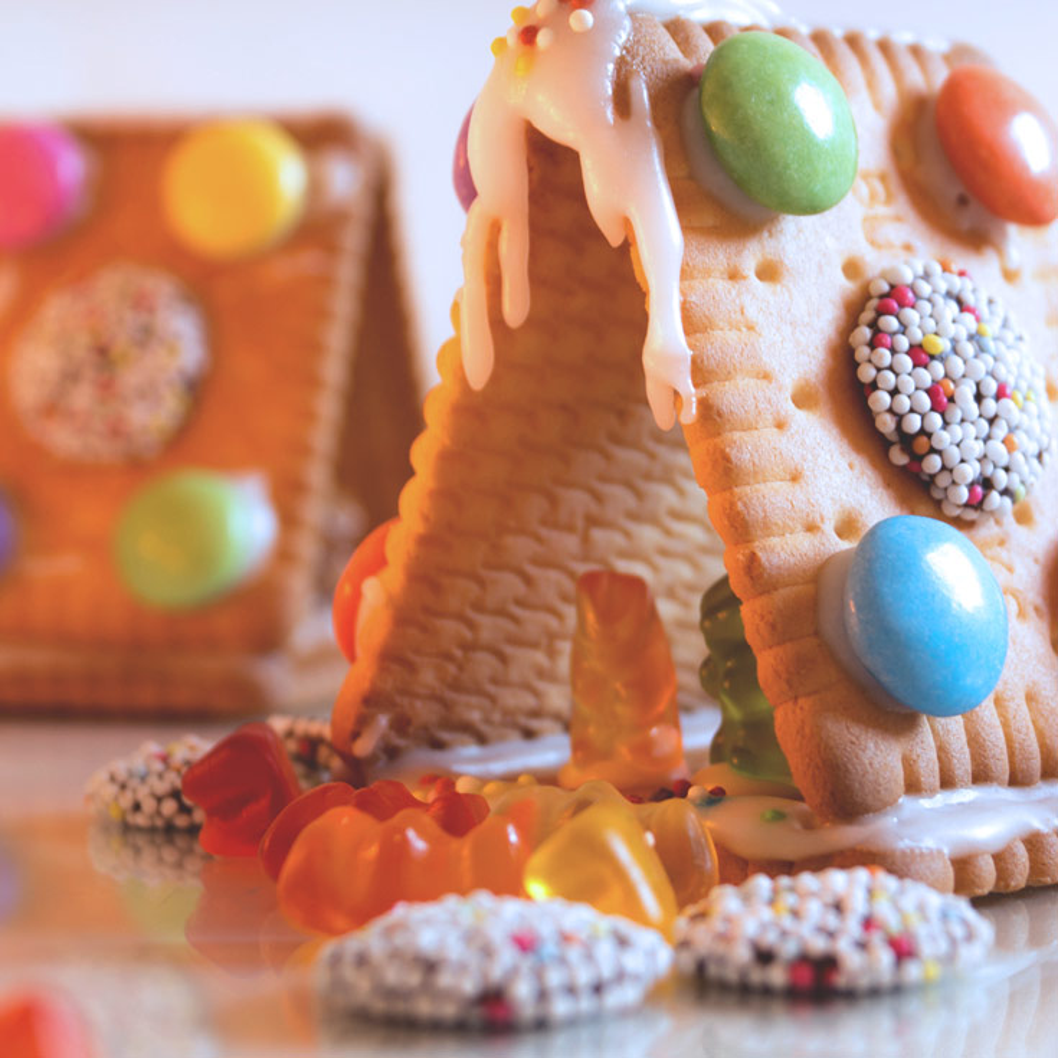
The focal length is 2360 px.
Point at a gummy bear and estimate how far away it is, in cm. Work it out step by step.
Pixel: (622, 688)
Endpoints: (611, 570), (631, 789)
Size in the image = sqrt((631 - 611)^2 + (789 - 570)^2) = 220 px
Physical size: about 2.0 cm
Distance from the camera = focal length * physical size / size in the image = 2360 * 2.0 / 220 = 21.5 cm
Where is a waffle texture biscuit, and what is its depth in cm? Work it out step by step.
Pixel: (529, 507)
Endpoints: (455, 744), (572, 153)
Size in the image = sqrt((572 - 455)^2 + (744 - 153)^2) = 602 px
Physical size: about 5.5 cm
Distance from the camera = focal length * physical size / size in the image = 2360 * 5.5 / 602 = 21.6 cm
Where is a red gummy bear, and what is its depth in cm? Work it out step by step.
Pixel: (241, 789)
Endpoints: (215, 855), (267, 724)
Size in the image = sqrt((267 - 215)^2 + (855 - 724)^2) = 141 px
Physical size: about 1.3 cm
Distance from the camera = focal length * physical size / size in the image = 2360 * 1.3 / 141 = 21.8 cm
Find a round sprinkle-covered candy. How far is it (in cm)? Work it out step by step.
Pixel: (493, 963)
Endpoints: (320, 969), (671, 957)
Size in the image = sqrt((671 - 320)^2 + (969 - 957)^2) = 351 px
Physical size: about 2.4 cm
Distance from the camera = focal length * physical size / size in the image = 2360 * 2.4 / 351 = 16.1 cm
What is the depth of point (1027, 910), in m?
0.19
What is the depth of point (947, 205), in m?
0.21
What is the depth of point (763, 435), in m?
0.19
